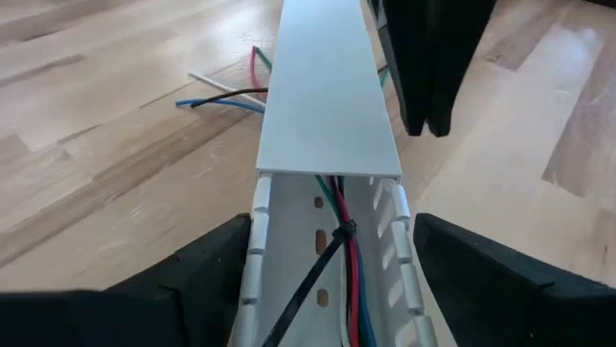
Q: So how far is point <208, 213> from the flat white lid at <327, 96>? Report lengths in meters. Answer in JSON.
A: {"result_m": 0.084}
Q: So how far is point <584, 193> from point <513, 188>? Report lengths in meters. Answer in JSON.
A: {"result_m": 0.046}
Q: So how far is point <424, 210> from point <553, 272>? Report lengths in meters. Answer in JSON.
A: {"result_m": 0.106}
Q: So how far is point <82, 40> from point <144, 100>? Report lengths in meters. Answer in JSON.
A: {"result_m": 0.103}
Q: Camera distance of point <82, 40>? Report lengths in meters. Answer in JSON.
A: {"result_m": 0.252}
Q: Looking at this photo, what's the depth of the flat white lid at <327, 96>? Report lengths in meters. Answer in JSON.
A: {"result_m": 0.130}
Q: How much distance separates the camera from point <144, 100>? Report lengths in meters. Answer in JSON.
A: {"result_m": 0.210}
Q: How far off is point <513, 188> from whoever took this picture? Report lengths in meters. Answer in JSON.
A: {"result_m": 0.186}
